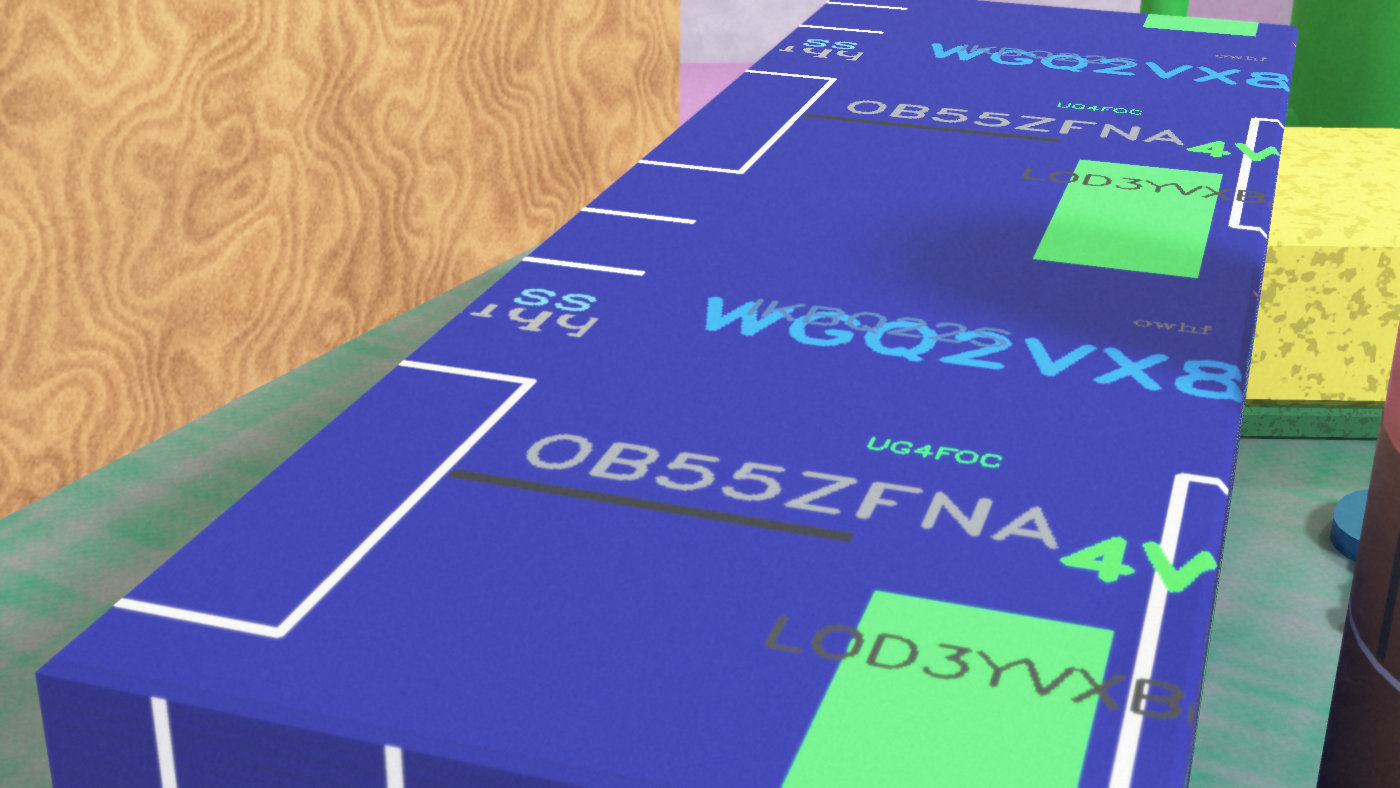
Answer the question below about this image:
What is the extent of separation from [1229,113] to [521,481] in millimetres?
133

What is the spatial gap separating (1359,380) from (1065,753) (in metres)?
0.229

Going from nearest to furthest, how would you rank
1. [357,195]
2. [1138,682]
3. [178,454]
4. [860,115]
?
[1138,682], [860,115], [178,454], [357,195]

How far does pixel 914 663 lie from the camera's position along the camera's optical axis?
12.4cm

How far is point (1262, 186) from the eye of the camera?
0.216m

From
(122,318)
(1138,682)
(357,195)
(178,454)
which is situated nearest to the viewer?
(1138,682)

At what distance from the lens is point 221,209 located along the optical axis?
0.521 m

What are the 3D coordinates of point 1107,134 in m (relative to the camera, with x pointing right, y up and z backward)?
(0.050, 0.032, -0.235)

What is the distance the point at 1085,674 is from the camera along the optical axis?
0.123 meters

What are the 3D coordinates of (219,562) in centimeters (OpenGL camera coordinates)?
(-3.4, -1.2, -13.5)

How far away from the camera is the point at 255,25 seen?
1.697 feet

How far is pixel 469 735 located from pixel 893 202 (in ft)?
0.356

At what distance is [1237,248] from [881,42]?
0.298 ft

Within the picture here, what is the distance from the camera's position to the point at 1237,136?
9.23 inches

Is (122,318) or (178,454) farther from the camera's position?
(122,318)

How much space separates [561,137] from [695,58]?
8.823 ft

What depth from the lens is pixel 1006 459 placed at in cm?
15.2

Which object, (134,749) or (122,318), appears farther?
(122,318)

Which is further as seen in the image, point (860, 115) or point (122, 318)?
point (122, 318)

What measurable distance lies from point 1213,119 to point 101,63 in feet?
1.046

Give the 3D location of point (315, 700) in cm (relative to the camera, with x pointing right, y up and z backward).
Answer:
(-2.4, -1.9, -11.9)

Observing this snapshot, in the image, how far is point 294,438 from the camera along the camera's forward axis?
0.326m

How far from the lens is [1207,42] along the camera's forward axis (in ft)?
0.912
